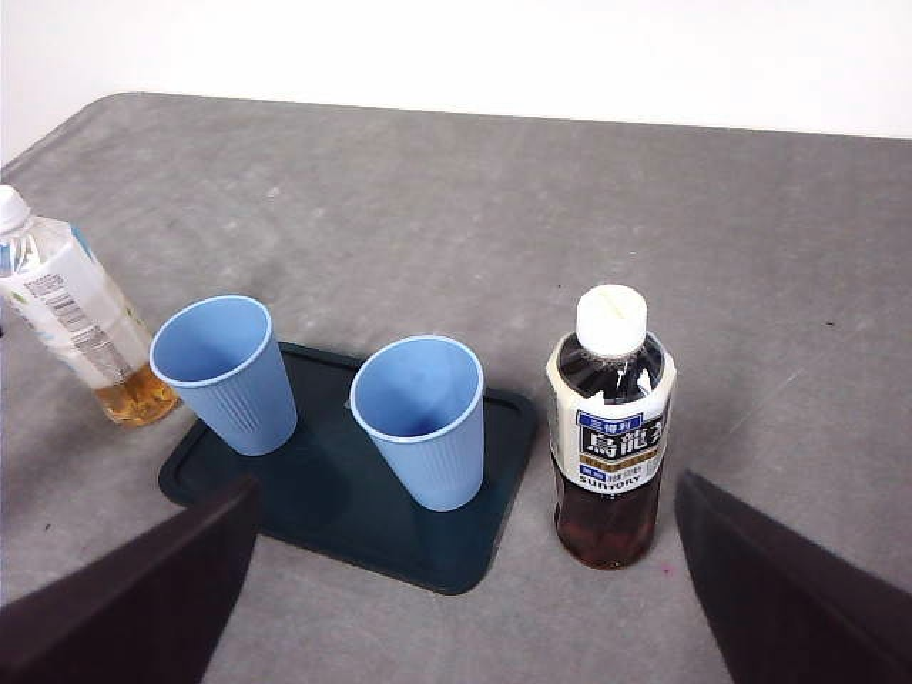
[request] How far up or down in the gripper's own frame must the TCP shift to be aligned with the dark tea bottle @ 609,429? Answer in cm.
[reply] You'd move 7.5 cm down.
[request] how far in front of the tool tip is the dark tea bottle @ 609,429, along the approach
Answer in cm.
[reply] 15.9 cm or so.
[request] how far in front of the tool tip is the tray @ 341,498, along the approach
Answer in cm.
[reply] 28.7 cm or so.
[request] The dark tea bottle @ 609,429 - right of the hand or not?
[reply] Yes
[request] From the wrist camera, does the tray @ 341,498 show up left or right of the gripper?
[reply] I'd say left.
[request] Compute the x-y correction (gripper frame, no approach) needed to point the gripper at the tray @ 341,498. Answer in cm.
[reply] Move the gripper 9.1 cm left and 20.2 cm down.
